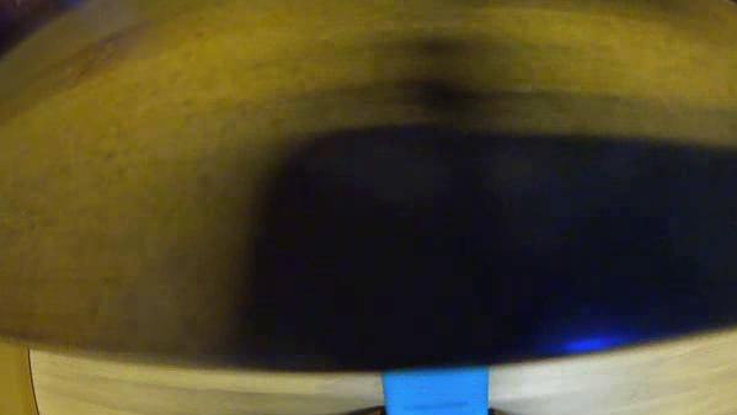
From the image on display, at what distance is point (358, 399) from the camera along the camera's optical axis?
13.5 centimetres

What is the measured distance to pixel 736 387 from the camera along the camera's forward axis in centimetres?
10.4

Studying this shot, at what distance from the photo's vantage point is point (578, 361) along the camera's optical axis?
0.128 metres

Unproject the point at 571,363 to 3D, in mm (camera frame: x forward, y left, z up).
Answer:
(129, -77, -68)

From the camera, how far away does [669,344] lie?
0.398 ft

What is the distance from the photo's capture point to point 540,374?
0.426 ft

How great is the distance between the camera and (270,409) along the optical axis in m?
0.141

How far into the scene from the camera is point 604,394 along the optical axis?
0.396 ft

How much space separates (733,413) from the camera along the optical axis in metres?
0.099

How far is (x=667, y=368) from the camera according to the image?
0.386 ft
